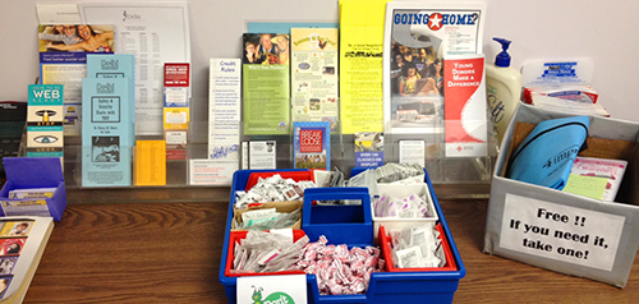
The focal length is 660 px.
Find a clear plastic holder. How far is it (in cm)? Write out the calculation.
Pixel: (283, 156)
Endpoints: (64, 156), (493, 156)
Size in the image = 493 − 64 = 429 px
Physical size ≈ 85.1 cm
Depth = focal length × physical size ÷ size in the image = 660 × 85.1 ÷ 429 = 130.9 cm
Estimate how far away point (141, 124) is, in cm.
135.1
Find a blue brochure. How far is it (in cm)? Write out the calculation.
Pixel: (106, 132)
Endpoints: (105, 78), (106, 185)
Size in the image = √((106 − 105)² + (185 − 78)²) = 107 px
Physical size ≈ 21.0 cm
Depth = focal length × physical size ÷ size in the image = 660 × 21.0 ÷ 107 = 129.5 cm
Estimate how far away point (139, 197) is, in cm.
130.1
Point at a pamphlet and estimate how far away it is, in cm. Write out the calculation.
Pixel: (224, 118)
Endpoints: (224, 183), (225, 59)
Size in the image = √((225 − 224)² + (183 − 59)²) = 124 px
Physical size ≈ 24.6 cm
Depth = focal length × physical size ÷ size in the image = 660 × 24.6 ÷ 124 = 130.9 cm
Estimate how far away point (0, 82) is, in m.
1.361
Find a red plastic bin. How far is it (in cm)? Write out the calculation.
Pixel: (391, 265)
Endpoints: (382, 250), (454, 258)
Size in the image = √((454 − 382)² + (258 − 250)²) = 72 px
Physical size ≈ 11.6 cm
Depth = focal length × physical size ÷ size in the image = 660 × 11.6 ÷ 72 = 106.3 cm
